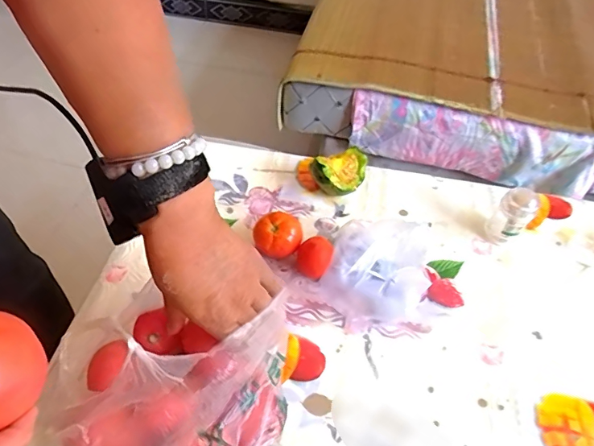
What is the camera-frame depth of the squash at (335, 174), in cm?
63.3
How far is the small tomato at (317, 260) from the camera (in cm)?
55.1
